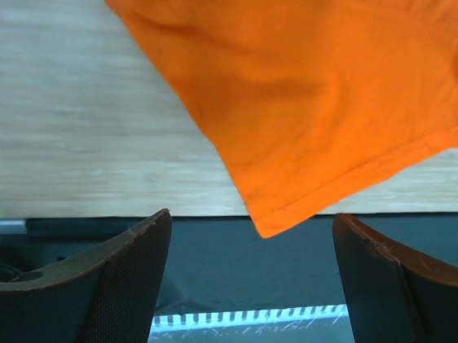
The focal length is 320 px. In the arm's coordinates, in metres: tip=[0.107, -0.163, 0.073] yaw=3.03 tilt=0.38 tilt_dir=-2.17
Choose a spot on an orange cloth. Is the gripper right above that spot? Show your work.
Orange cloth: pixel (321, 88)
Spot straight below the gripper: (236, 159)
Error right in the image ≈ 0.050 m
Error up in the image ≈ 0.044 m
Image right, in the arm's axes = (cos(yaw), sin(yaw)) = (cos(3.03), sin(3.03)) = (-0.994, 0.111)
Image up, in the arm's axes = (-sin(yaw), cos(yaw)) = (-0.111, -0.994)
Move = error right × image right + error up × image up = 0.050 × (-0.994, 0.111) + 0.044 × (-0.111, -0.994) = (-0.055, -0.038) m
Goal = tip + move = (0.107, -0.163) + (-0.055, -0.038) = (0.052, -0.201) m
Length of the move = √((-0.055)² + (-0.038)²) = 0.067 m
Lined up (within 0.02 m)? 0.067 ≥ 0.02, so no
